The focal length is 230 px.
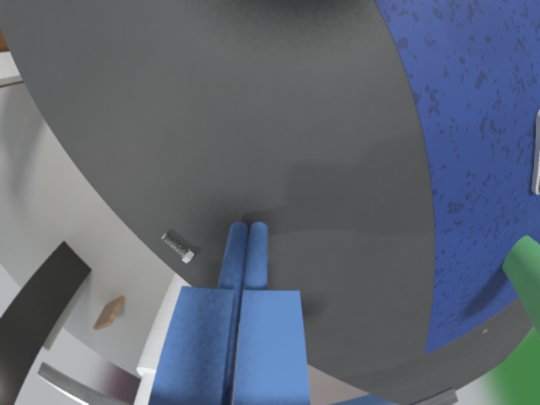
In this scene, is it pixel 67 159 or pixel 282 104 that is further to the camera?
pixel 67 159

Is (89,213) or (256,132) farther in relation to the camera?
(89,213)

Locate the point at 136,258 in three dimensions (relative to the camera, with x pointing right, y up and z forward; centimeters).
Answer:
(-82.8, -34.7, 124.0)

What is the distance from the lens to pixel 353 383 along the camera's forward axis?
0.886ft

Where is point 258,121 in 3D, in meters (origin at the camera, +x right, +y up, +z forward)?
(-0.005, 0.035, 0.097)

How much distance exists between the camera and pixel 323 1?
0.228ft

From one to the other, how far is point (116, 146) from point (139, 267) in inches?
57.75

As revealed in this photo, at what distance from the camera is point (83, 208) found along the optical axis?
1.078 meters

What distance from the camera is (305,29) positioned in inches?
3.02

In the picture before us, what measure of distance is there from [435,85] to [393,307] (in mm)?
168

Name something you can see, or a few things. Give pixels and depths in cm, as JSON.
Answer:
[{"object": "bolt", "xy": [179, 248], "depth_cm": 12.7}]

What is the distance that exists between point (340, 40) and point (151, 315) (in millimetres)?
2045

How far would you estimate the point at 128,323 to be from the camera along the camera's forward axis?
1.687 meters

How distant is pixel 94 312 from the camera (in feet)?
5.527

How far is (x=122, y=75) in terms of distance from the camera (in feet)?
0.277

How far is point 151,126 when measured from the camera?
98mm

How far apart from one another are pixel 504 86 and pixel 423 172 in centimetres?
8.5

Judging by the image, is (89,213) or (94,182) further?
(89,213)
